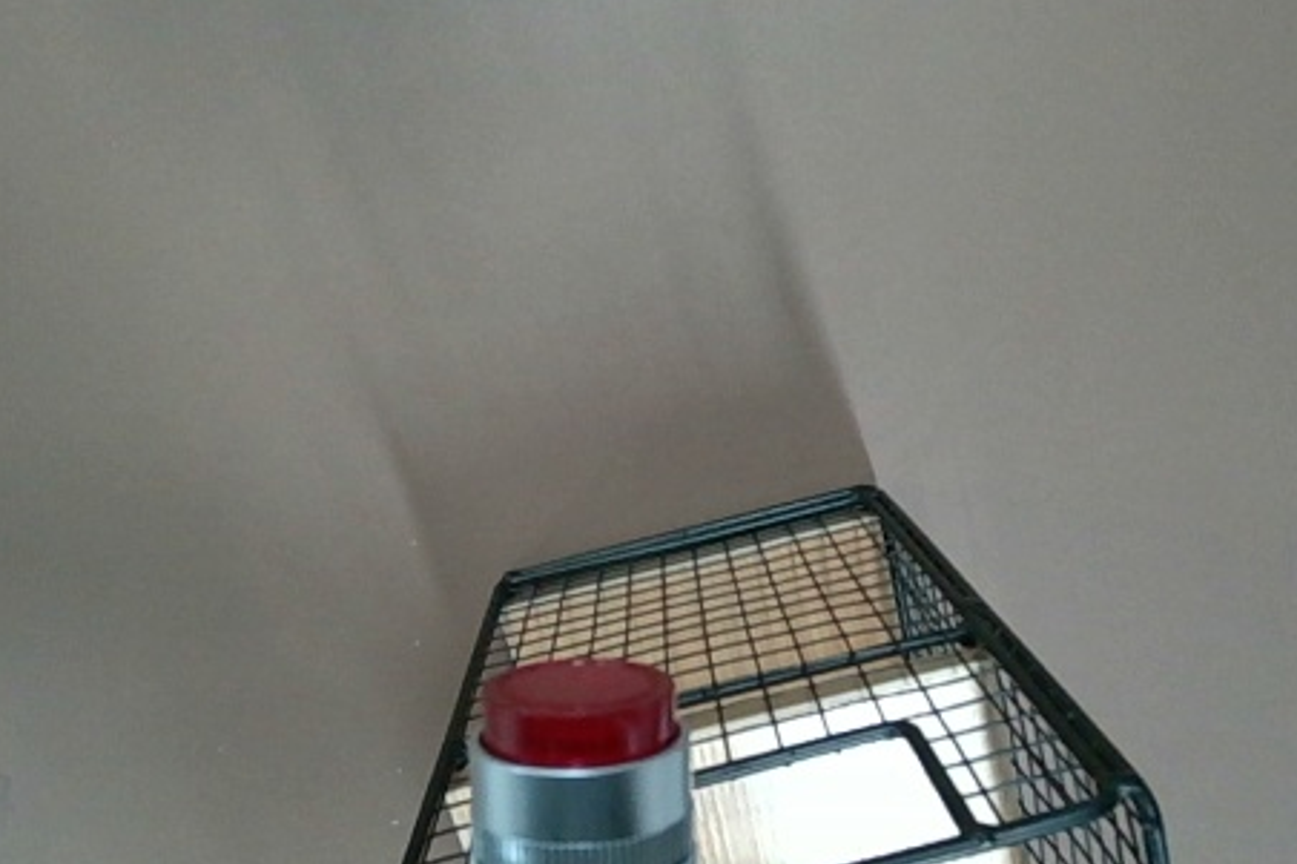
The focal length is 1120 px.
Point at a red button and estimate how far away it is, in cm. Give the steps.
Location: (592, 713)
Edge pixels: (486, 714), (675, 714)
Size in pixels = 675 - 486 = 189 px
Physical size: about 2.2 cm
Distance = focal length * physical size / size in pixels = 1120 * 2.2 / 189 = 13.0 cm
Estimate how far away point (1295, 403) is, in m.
0.436
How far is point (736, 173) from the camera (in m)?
0.406
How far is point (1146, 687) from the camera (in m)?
0.472
